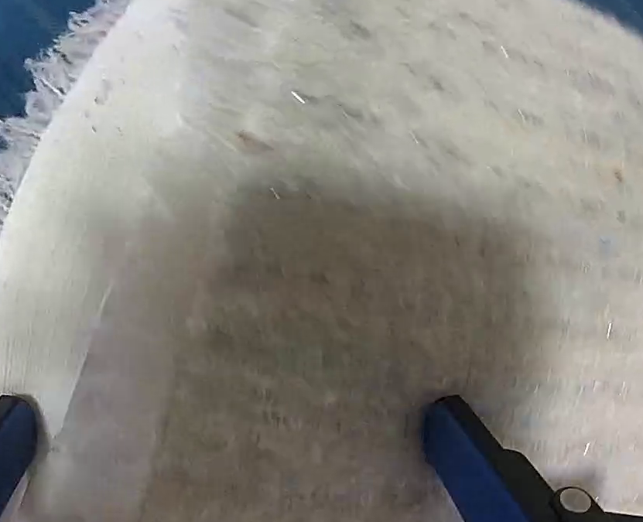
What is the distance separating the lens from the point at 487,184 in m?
0.117

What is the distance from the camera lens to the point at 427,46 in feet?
0.373

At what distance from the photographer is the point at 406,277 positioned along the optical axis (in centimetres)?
11.1

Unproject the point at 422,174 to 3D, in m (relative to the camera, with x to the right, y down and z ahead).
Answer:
(0.025, -0.021, 0.114)

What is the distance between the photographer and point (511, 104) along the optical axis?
0.119 m

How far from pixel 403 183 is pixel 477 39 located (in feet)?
0.158

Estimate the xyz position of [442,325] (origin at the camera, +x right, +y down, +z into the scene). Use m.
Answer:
(0.030, 0.015, 0.113)

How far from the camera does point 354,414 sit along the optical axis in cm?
10.8

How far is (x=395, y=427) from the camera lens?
0.360 feet

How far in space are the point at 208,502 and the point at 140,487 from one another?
0.017 metres

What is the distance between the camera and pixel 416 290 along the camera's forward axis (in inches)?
4.40

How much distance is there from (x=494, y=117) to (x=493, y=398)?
72mm

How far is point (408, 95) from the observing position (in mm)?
112

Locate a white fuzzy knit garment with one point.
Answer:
(379, 215)
